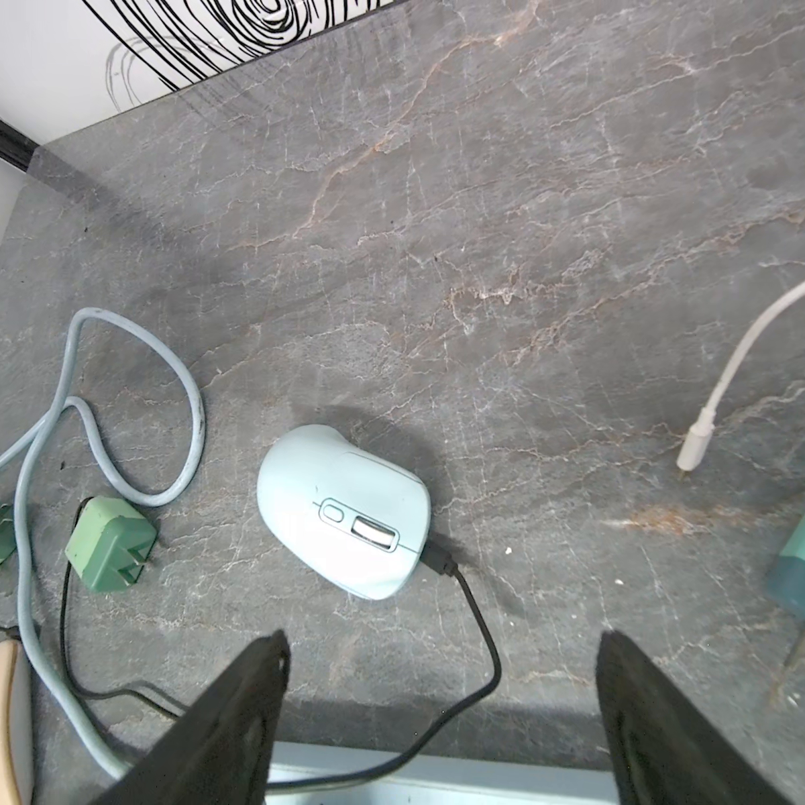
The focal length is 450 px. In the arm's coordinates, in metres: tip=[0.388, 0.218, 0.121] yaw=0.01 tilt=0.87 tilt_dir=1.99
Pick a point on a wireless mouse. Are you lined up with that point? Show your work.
Wireless mouse: pixel (345, 507)
Where the gripper would land if it went straight down: (554, 607)
Offset right in the image ≈ -0.085 m
Offset up in the image ≈ 0.039 m
Image right, in the arm's axes = (cos(yaw), sin(yaw)) = (cos(0.01), sin(0.01)) = (1.000, 0.010)
Image up, in the arm's axes = (-sin(yaw), cos(yaw)) = (-0.010, 1.000)
Move = offset right × image right + offset up × image up = -0.085 × (1.000, 0.010) + 0.039 × (-0.010, 1.000) = (-0.085, 0.038) m
New position = tip + move = (0.388, 0.218) + (-0.085, 0.038) = (0.303, 0.256) m
Length of the move = √((-0.085)² + 0.038²) = 0.093 m
Lined up (within 0.02 m)? 0.093 ≥ 0.02, so no
